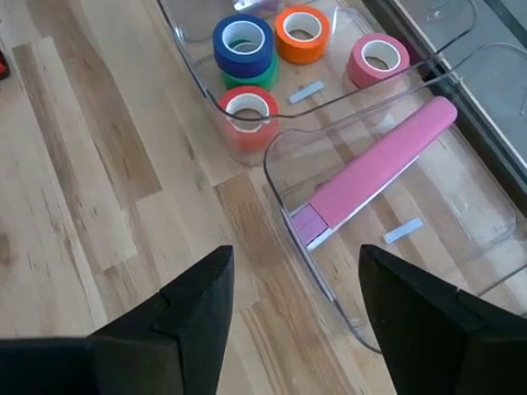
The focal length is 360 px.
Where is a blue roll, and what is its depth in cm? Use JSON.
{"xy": [243, 61], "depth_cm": 34.8}
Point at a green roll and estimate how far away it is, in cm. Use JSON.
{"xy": [265, 80], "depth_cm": 37.7}
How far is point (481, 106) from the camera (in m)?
0.373
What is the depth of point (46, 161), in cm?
35.4
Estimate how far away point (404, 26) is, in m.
0.414
